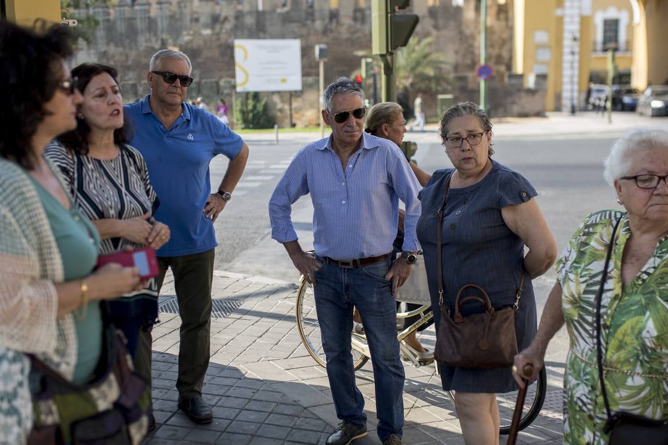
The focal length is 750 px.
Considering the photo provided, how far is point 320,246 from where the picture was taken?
407 cm

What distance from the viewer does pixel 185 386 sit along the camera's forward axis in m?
4.52

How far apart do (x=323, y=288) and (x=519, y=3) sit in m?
46.3

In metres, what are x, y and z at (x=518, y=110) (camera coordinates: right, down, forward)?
(10.24, -6.21, 41.56)

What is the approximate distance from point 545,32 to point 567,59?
2.15 metres

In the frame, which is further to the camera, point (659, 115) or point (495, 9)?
point (495, 9)

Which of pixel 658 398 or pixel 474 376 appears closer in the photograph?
pixel 658 398

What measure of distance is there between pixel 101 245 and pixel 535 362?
1871 mm

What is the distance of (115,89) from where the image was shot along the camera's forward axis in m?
3.39

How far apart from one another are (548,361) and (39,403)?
4.34 meters

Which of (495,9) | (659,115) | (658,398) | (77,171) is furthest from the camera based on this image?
(495,9)

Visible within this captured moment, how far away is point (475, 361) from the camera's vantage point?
10.7 feet

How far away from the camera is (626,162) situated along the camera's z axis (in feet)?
8.50

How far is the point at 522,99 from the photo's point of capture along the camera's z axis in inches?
1632

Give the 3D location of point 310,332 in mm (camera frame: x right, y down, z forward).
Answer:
(-188, 877, 5968)

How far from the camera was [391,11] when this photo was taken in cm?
627

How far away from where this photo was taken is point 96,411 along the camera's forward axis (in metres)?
2.20

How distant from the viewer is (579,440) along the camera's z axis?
8.70 ft

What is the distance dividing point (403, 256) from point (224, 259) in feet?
18.8

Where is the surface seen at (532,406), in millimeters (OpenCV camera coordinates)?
(1113, 1030, 4173)

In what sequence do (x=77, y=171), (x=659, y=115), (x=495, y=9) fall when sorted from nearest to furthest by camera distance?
1. (x=77, y=171)
2. (x=659, y=115)
3. (x=495, y=9)

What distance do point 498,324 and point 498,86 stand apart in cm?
4017

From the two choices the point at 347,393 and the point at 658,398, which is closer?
the point at 658,398
